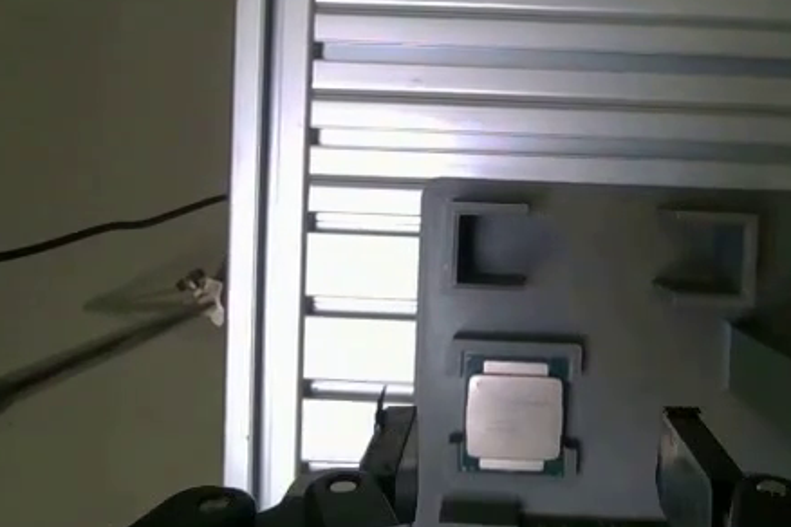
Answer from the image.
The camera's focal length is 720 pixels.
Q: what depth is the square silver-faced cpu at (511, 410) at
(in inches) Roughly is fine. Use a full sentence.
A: Relative to the camera, the square silver-faced cpu at (511, 410) sits at a depth of 12 in.
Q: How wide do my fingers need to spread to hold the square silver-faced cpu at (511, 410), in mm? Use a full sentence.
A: Width-wise, the square silver-faced cpu at (511, 410) comes in at 42 mm.
